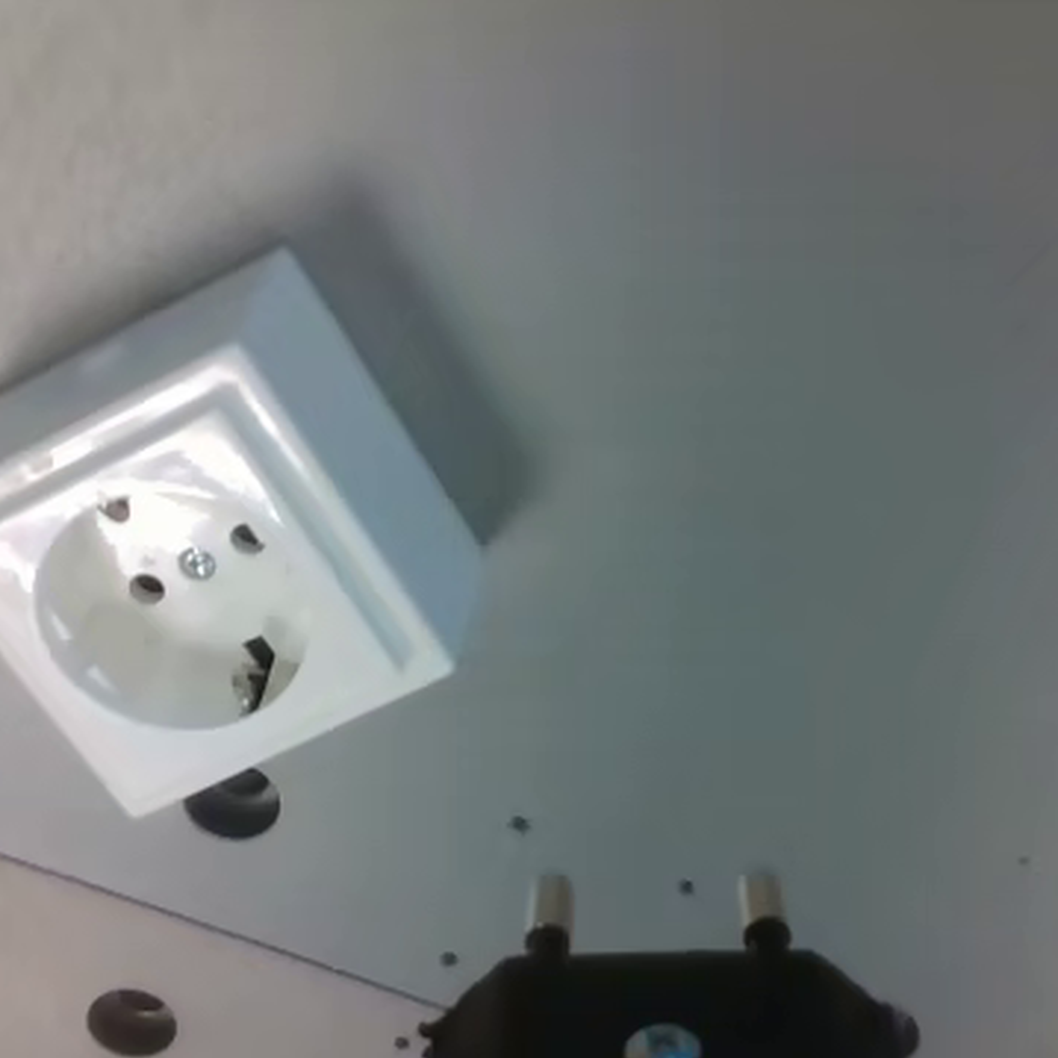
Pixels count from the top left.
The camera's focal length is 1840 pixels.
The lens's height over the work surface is 0.289m.
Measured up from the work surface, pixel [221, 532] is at 0.032m.
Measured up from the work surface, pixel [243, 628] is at 0.032m.
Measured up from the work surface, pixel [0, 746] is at 0.000m.
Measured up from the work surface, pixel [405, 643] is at 0.047m.
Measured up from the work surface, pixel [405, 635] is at 0.046m.
